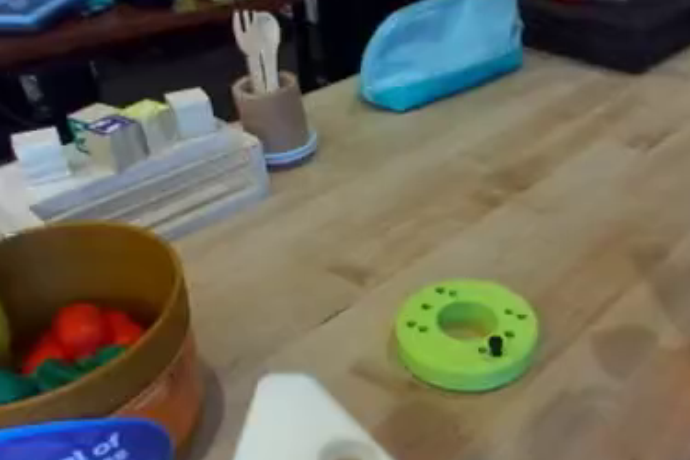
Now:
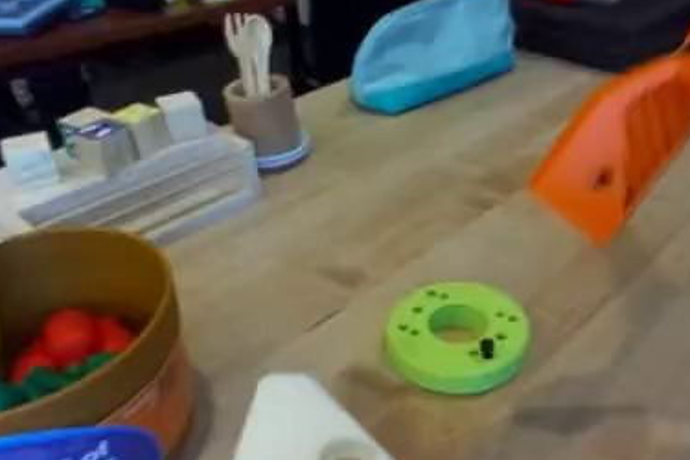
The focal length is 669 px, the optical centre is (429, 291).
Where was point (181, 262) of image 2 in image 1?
[190, 257]
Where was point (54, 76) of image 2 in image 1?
[63, 72]
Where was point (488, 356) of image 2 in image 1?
[496, 353]
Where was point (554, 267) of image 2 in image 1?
[563, 265]
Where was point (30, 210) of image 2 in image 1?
[40, 205]
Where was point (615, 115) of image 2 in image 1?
moved
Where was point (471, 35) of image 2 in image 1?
[479, 34]
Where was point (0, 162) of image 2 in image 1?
[12, 157]
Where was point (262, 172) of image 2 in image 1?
[270, 168]
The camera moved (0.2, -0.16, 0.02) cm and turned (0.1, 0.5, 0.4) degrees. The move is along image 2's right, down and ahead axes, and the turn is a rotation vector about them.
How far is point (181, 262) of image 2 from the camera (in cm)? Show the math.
Match in image 1: (190, 257)
Lens distortion: small
Without the rotation = (190, 257) rotated by (-0.1, -0.5, -0.4) degrees = (183, 260)
Parallax in x = 183 - 181 = 2 px, too small to triangulate
Depth ≈ 50.7 cm
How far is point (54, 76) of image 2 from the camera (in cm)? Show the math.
Match in image 1: (63, 72)
Lens distortion: small
Without the rotation = (63, 72) rotated by (-0.1, -0.5, -0.4) degrees = (54, 75)
Parallax in y = 75 - 76 = -1 px, too small to triangulate
Depth ≈ 133.8 cm
